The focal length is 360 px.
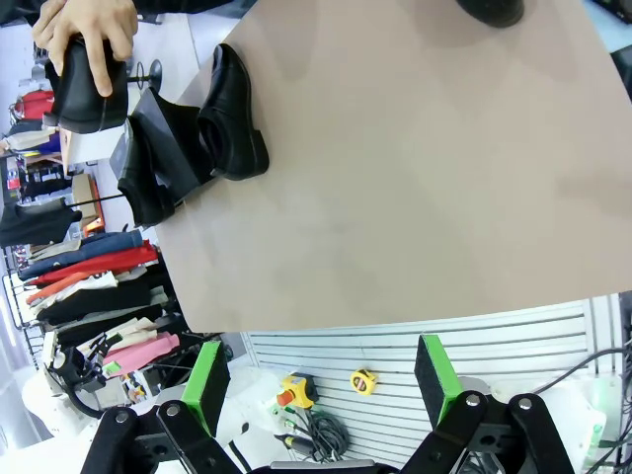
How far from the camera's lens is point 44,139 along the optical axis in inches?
141.18

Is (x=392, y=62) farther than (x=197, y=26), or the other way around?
(x=197, y=26)

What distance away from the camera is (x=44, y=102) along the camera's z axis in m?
3.350

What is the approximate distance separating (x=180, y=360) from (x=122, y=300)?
1937 mm

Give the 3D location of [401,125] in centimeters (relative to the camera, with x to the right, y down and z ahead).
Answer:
(10.7, -14.8, 42.3)

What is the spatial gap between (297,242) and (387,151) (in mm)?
240

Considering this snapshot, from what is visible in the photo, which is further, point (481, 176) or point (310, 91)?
point (310, 91)

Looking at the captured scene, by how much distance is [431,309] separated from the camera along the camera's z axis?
0.461 metres

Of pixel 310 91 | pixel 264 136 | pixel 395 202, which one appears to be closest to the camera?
pixel 395 202

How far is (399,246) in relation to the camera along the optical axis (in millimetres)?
472

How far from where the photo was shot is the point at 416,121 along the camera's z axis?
1.335ft

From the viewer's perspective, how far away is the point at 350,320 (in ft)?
1.891

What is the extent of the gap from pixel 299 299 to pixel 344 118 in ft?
1.102

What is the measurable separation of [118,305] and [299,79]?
1671 millimetres

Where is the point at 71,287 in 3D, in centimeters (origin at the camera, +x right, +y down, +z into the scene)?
(-128.6, 23.0, 156.6)

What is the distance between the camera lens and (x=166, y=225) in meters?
1.026

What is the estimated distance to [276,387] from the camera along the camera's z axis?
100.1 cm
